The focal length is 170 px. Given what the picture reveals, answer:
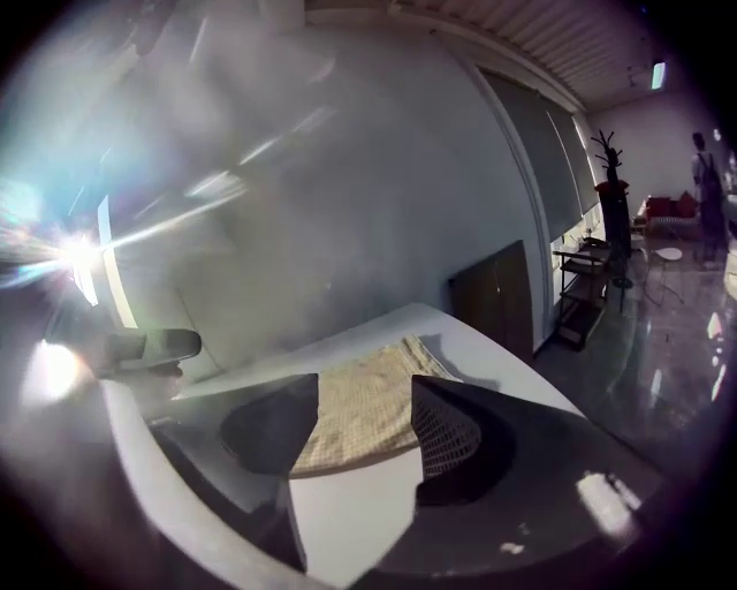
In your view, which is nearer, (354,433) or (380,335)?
(354,433)

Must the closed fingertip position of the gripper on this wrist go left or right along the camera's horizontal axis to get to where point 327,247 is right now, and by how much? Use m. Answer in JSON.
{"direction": "left", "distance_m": 0.137}

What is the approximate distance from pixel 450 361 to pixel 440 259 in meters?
0.542

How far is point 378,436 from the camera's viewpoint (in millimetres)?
178

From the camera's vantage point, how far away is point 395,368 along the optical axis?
0.966 feet

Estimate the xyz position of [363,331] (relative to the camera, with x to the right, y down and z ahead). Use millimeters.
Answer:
(-12, 115, 499)

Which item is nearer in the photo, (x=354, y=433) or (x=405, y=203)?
(x=354, y=433)

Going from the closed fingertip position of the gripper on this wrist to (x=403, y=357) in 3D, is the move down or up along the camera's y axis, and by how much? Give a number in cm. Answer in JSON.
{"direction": "down", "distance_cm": 7.0}

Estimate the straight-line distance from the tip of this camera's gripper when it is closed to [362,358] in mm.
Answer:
272

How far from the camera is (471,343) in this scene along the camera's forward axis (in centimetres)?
26.9

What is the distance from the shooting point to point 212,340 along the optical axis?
568 mm

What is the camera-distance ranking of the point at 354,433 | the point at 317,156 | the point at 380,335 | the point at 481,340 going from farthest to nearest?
the point at 317,156
the point at 380,335
the point at 481,340
the point at 354,433

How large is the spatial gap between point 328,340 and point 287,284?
25.8 centimetres

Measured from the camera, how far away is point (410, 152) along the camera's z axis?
60.4 cm

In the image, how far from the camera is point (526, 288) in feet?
2.755

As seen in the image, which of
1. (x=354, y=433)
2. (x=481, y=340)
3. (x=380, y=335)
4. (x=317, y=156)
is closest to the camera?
(x=354, y=433)

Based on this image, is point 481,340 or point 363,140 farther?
point 363,140

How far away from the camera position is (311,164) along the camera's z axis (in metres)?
0.541

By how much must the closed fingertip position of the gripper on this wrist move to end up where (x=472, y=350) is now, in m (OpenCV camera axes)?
(0.181, 0.045, 0.147)

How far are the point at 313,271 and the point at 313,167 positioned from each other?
389 millimetres

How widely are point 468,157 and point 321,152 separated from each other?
2.279 ft

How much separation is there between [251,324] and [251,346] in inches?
3.71

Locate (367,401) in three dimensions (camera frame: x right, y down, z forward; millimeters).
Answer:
(1, 169, 242)

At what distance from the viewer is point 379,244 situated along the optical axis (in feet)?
2.107

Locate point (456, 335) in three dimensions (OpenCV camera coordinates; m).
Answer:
(0.172, 0.085, 0.309)

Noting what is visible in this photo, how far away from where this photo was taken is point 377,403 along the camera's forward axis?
23.2 centimetres

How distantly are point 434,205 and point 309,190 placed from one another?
19.88 inches
